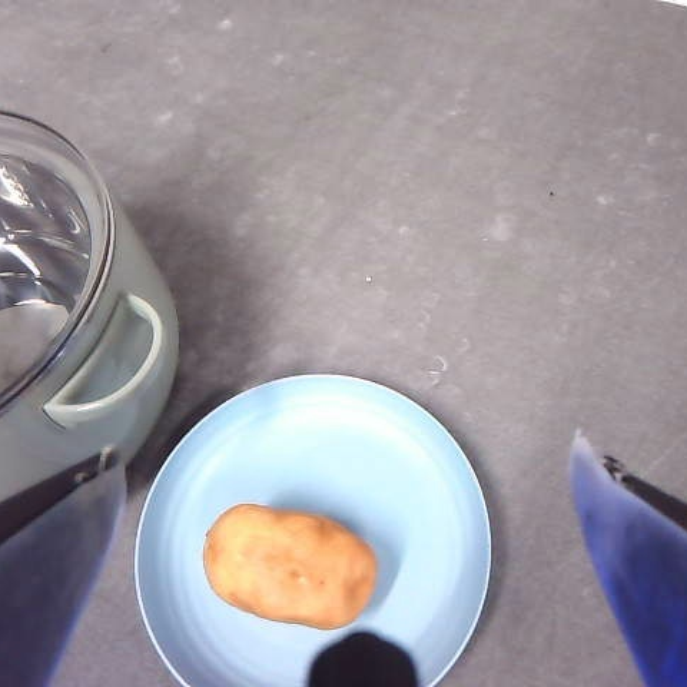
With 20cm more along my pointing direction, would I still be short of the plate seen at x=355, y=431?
Yes.
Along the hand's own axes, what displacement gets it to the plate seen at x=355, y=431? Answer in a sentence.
Move the gripper 0.3cm right, 13.1cm down and 24.9cm forward.
